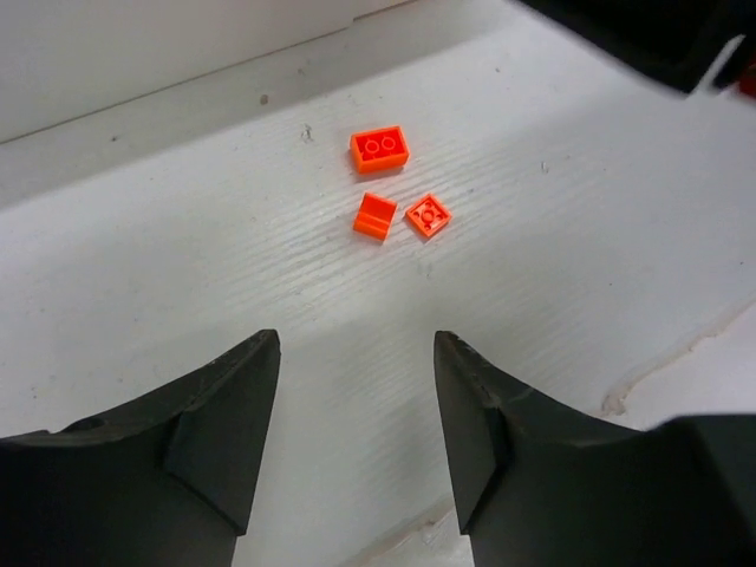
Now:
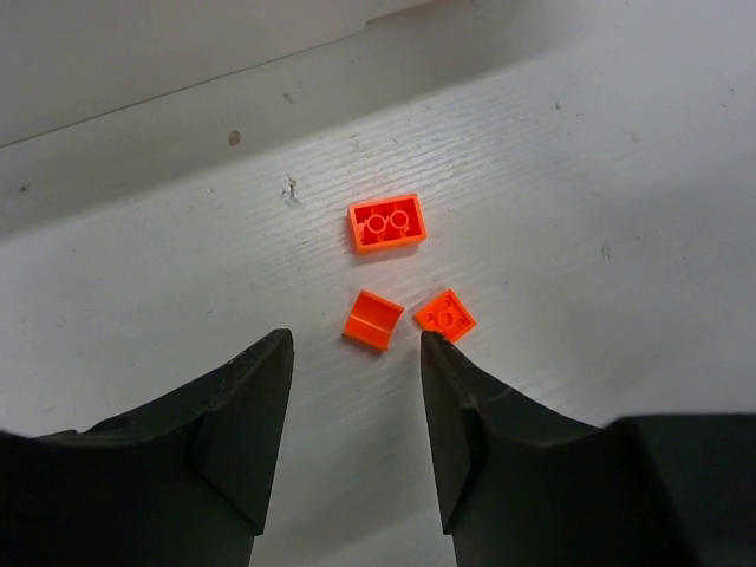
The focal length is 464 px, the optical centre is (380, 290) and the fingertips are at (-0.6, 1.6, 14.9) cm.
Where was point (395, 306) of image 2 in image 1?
[391, 202]
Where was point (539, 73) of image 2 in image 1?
[480, 49]
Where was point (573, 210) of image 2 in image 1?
[516, 138]
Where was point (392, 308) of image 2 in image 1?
[389, 205]
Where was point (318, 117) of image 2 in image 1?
[323, 83]
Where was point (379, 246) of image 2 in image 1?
[375, 162]
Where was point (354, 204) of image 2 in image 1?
[355, 135]
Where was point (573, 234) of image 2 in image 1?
[518, 154]
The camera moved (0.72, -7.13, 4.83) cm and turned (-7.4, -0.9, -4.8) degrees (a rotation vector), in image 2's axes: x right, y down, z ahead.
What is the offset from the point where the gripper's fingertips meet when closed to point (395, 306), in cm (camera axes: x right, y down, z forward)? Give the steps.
Same point in image 1: (391, 202)
Lens distortion: small
Corrected for the turn = (391, 202) rotated by (7.4, 0.9, 4.8) degrees = (409, 140)
Parallax in y = 140 - 306 = -166 px
Pixels from centre = 140 - 290 = -150 px
Depth = (focal length × move down - pixels from centre × move ahead) / parallax = (464 × (-7.13) - (-150) × 4.83) / (-166) = (-3308.32 - (-724.5)) / (-166) = -2583.82 / (-166) = 15.6 cm
Right of the camera = (x - centre x) × depth / focal length = (395 - 380) × 15.6 / 464 = 0.5 cm
Down from the camera = (y - centre y) × depth / focal length = (306 - 290) × 15.6 / 464 = 0.5 cm
From the fingertips = (right, down, depth) - fingertips = (0.5, 0.5, 15.6) - (-0.6, 1.6, 14.9) = (1.1, -1.1, 0.7) cm
Would closing now pinch that exact spot? maybe
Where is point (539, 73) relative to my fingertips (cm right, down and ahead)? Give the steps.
Same point in image 1: (480, 49)
Lens distortion: small
Corrected for the turn = (480, 49) rotated by (7.4, 0.9, 4.8) degrees = (520, -23)
Parallax in y = -23 - 73 = -96 px
Pixels from centre = -23 - 290 = -313 px
Depth = (focal length × move down - pixels from centre × move ahead) / parallax = (464 × (-7.13) - (-313) × 4.83) / (-96) = (-3308.32 - (-1511.79)) / (-96) = -1796.53 / (-96) = 18.7 cm
Right of the camera = (x - centre x) × depth / focal length = (539 - 380) × 18.7 / 464 = 6.4 cm
Down from the camera = (y - centre y) × depth / focal length = (73 - 290) × 18.7 / 464 = -8.7 cm
From the fingertips = (right, down, depth) - fingertips = (6.4, -8.7, 18.7) - (-0.6, 1.6, 14.9) = (7.0, -10.3, 3.8) cm
Would closing now pinch that exact spot? no
